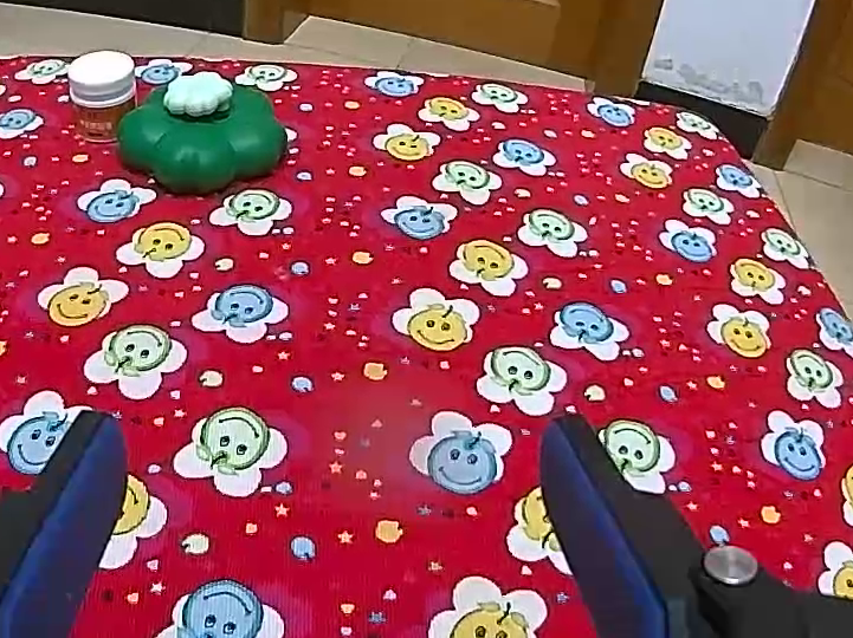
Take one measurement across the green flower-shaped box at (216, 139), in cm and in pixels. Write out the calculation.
Real size ≈ 9.4 cm
Endpoints: (117, 142), (286, 137)
Apparent size = √((286 − 117)² + (142 − 137)²) = 169 px
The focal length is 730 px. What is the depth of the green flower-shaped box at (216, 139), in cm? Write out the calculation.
Depth = focal length × real size / apparent size = 730 × 9.4 / 169 = 40.6 cm
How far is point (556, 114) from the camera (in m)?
0.487
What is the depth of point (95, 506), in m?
0.095
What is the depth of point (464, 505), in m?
0.247
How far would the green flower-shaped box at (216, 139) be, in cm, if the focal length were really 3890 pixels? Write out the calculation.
Depth = focal length × real size / apparent size = 3890 × 9.4 / 169 = 216.4 cm
